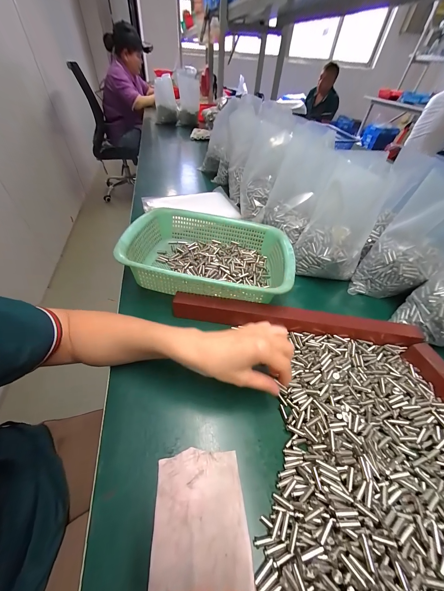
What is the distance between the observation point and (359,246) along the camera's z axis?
1.445 ft

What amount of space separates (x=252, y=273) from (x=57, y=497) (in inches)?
18.55

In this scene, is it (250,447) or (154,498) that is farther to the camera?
(250,447)

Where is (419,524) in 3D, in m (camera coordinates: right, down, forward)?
(0.180, 0.208, 0.203)

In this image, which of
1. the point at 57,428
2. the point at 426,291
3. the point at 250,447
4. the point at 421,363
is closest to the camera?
the point at 250,447

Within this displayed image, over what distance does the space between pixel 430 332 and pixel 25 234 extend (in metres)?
1.898

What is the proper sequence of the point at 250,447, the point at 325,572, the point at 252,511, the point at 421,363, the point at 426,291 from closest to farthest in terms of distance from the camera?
the point at 325,572
the point at 252,511
the point at 250,447
the point at 421,363
the point at 426,291

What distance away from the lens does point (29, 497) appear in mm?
310

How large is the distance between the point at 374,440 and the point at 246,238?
405 mm

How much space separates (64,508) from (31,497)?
0.178 ft

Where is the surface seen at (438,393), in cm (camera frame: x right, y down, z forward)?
(30.0, 13.6, 31.1)

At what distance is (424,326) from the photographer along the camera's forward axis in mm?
370

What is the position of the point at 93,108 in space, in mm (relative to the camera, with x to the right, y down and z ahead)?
(-964, -1404, 1680)

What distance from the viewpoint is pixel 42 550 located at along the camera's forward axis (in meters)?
0.290

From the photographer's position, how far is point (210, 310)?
357mm

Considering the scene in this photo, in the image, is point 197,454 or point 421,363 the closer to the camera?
point 197,454

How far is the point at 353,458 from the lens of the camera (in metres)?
0.241

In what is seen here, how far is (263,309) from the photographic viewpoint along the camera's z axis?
0.366 metres

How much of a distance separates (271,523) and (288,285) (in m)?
0.273

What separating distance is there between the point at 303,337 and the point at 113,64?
7.299ft

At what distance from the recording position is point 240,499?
0.742 ft

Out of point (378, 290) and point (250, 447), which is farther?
point (378, 290)

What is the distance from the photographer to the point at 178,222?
50.5 centimetres
